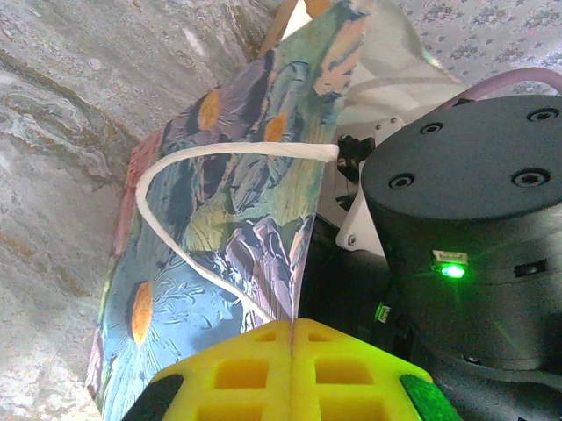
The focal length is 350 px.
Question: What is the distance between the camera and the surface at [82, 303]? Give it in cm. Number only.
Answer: 28.3

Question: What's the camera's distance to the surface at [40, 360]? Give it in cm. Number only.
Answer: 26.1

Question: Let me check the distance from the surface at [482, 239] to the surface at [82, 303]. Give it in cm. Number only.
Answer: 30.6

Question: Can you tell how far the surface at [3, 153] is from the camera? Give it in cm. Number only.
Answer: 25.8

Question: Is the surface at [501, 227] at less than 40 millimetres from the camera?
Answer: No.

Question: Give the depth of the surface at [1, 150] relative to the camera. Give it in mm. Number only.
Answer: 257

